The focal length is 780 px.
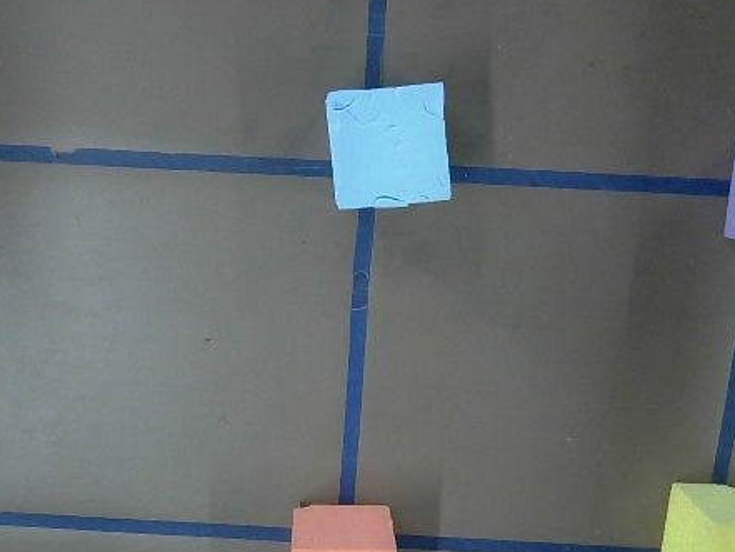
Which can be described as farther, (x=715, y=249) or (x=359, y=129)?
(x=715, y=249)

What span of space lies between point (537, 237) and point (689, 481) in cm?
18.8

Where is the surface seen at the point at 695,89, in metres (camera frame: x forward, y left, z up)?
(0.464, -0.189, 0.108)

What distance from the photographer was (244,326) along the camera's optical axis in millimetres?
477

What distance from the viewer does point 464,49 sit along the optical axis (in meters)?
0.455

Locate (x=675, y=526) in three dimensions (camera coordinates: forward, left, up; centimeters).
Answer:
(49.6, -19.3, -15.7)

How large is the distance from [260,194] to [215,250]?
0.146 feet

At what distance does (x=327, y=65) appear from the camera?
45.3 centimetres

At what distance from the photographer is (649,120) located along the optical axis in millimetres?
466

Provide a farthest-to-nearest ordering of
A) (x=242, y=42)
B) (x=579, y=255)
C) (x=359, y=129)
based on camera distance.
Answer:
(x=579, y=255), (x=242, y=42), (x=359, y=129)

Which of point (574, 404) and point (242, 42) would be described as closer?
point (242, 42)

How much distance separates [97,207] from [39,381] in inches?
4.65

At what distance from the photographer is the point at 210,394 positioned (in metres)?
0.484

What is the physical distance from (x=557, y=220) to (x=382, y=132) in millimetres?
134

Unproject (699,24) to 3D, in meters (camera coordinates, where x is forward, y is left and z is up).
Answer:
(0.458, -0.188, 0.143)

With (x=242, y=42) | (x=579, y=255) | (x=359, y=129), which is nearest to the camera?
(x=359, y=129)

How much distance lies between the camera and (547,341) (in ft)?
1.597

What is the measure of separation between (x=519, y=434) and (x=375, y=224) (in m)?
0.162

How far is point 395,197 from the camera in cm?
40.9

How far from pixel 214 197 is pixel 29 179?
0.112m

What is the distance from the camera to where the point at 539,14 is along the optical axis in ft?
1.486

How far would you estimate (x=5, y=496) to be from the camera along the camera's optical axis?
1.607ft

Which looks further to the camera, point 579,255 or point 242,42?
point 579,255
